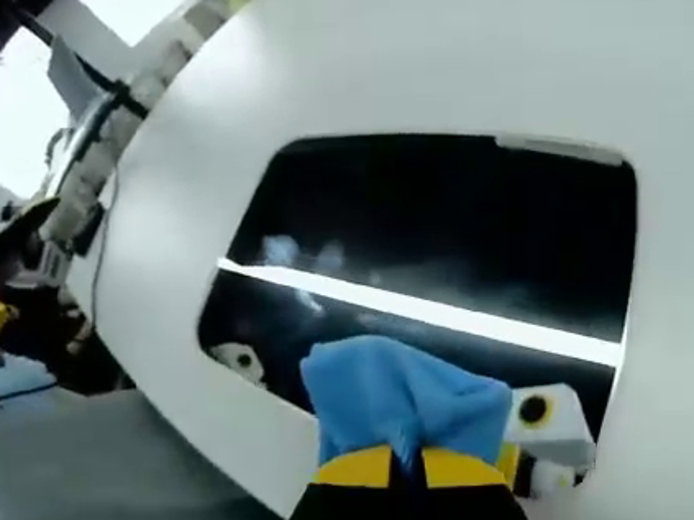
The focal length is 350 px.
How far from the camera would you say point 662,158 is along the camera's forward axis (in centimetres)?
11.2

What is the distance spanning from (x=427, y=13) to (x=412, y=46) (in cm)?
6.6

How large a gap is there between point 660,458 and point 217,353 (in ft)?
0.754

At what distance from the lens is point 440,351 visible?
130 mm

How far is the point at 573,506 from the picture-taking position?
0.262 ft

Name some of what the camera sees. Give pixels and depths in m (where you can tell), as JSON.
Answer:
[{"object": "mirror", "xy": [455, 245]}, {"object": "cloth", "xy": [397, 397], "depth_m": 0.105}]

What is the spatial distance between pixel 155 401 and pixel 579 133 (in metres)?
0.325

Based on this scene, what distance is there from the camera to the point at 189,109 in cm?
45.0

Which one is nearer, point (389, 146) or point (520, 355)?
point (520, 355)

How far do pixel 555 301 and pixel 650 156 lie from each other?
97 mm

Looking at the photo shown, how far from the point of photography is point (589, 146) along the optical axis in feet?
0.439

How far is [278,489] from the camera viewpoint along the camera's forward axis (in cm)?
14.2

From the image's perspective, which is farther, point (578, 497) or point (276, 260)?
point (276, 260)

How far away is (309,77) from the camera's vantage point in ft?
0.951

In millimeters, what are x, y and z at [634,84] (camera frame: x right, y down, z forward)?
(166, -114, 134)

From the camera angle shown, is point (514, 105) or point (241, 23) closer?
point (514, 105)

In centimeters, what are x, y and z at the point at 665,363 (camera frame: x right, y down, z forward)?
(11.8, 3.6, 8.4)

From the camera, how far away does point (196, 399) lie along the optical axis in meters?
0.194
